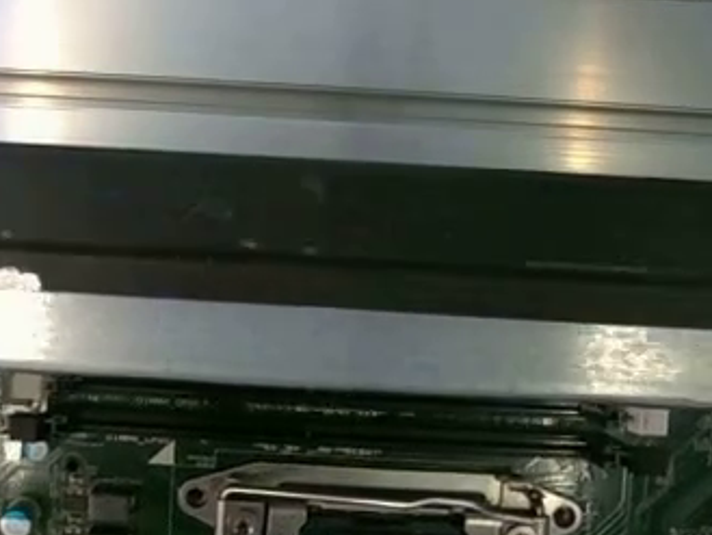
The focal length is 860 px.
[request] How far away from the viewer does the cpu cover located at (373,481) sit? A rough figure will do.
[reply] 22 cm
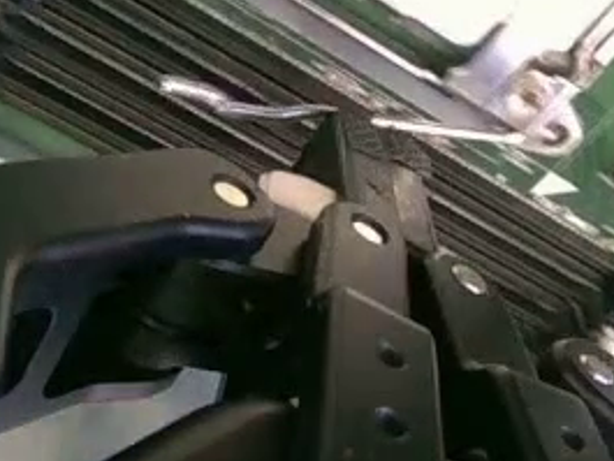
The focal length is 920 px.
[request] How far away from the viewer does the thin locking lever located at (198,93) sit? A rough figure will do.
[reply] 18 cm
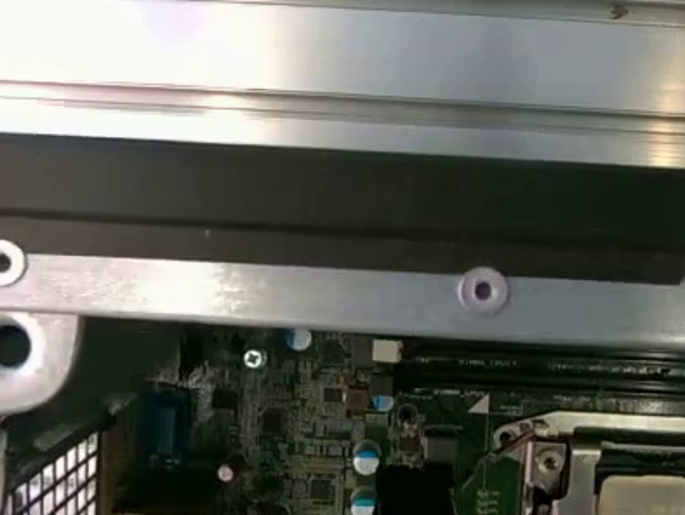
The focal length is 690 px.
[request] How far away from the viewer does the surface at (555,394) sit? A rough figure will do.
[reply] 22 cm
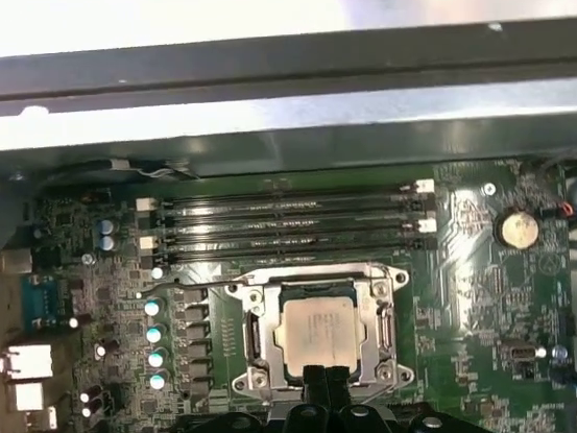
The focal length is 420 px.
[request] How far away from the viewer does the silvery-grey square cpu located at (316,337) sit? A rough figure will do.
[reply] 22 cm
